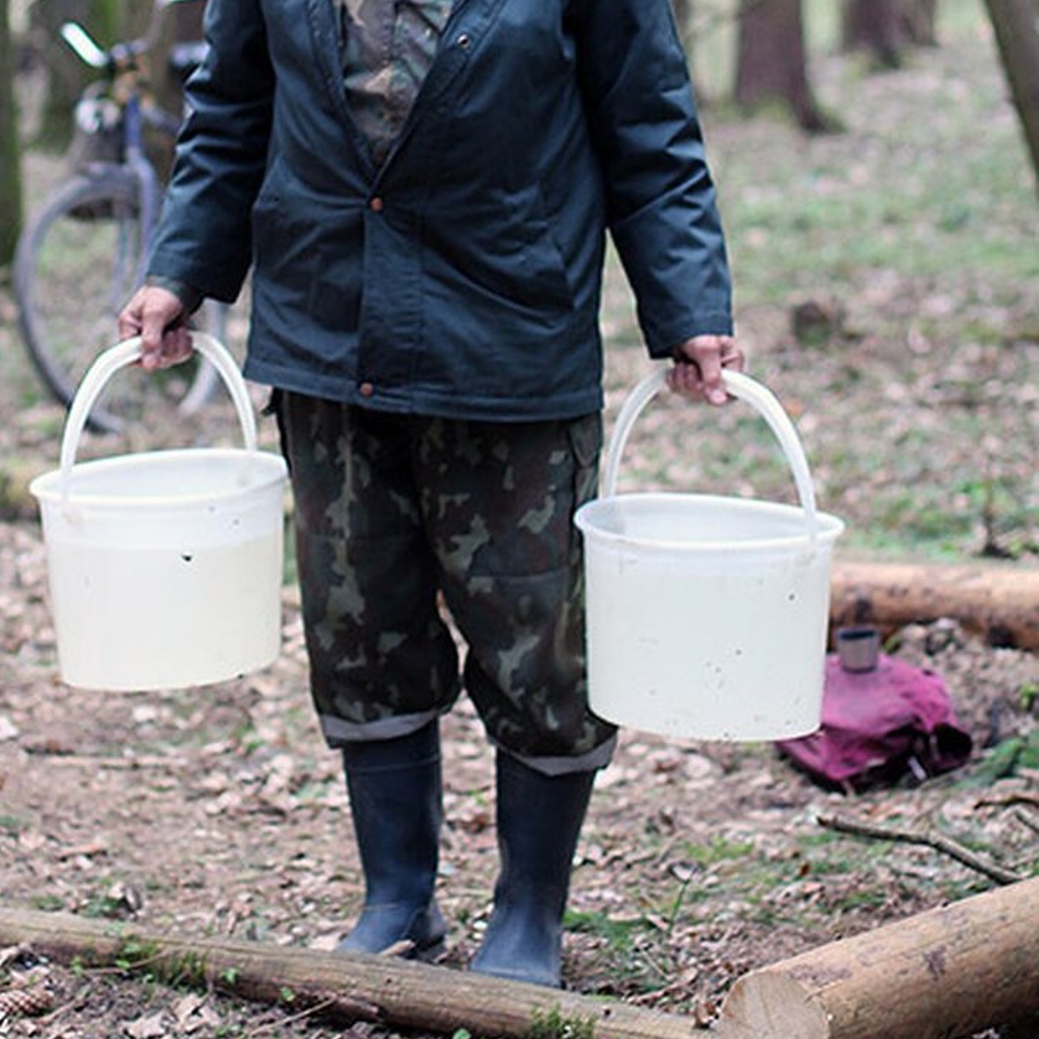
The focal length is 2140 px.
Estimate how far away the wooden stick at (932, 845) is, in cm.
375.8
